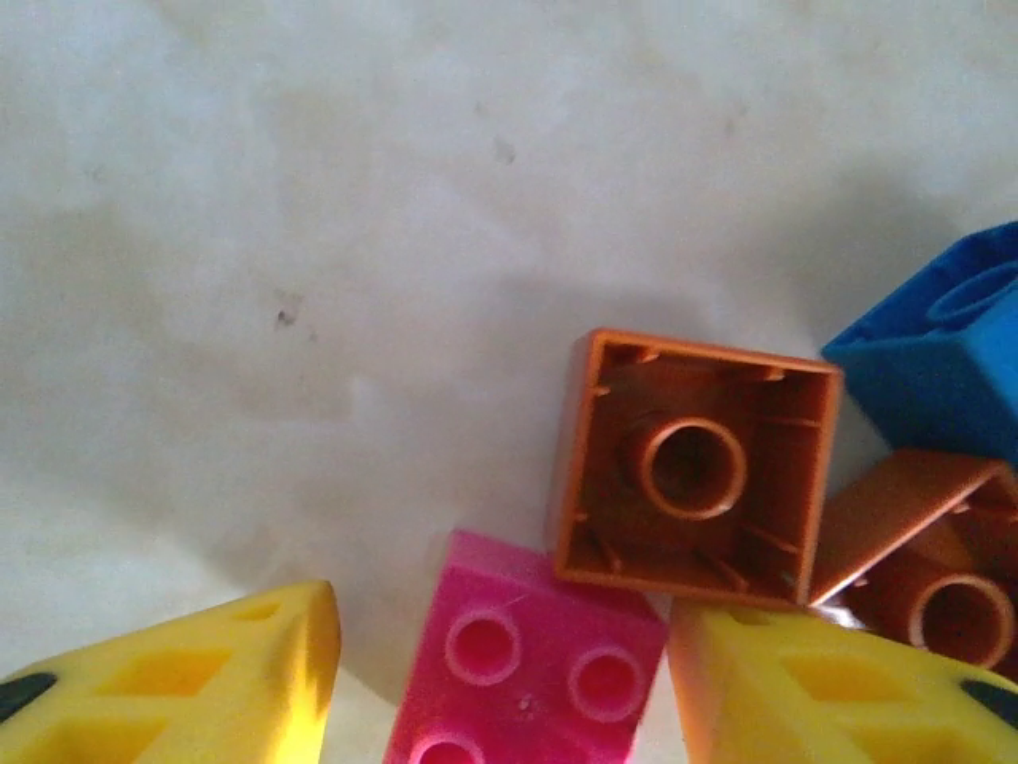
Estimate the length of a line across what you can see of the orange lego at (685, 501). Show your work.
True span ≈ 3.2 cm
Endpoints: (672, 592), (710, 346)
Apparent span = √((710 - 672)² + (592 - 346)²) = 249 px
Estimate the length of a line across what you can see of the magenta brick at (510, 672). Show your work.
True span ≈ 2.8 cm
Endpoints: (420, 645), (641, 712)
Apparent span = √((641 - 420)² + (712 - 645)²) = 231 px
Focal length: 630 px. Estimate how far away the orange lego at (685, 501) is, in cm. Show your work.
Depth = focal length × true span / apparent span = 630 × 3.2 / 249 = 8.1 cm
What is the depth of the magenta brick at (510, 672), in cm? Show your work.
Depth = focal length × true span / apparent span = 630 × 2.8 / 231 = 7.6 cm
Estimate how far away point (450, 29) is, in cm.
10.1
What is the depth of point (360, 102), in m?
0.101
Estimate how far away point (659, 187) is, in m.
0.102
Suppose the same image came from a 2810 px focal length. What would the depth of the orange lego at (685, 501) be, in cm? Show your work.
Depth = focal length × true span / apparent span = 2810 × 3.2 / 249 = 36.1 cm
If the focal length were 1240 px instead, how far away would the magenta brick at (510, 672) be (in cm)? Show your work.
Depth = focal length × true span / apparent span = 1240 × 2.8 / 231 = 15.0 cm
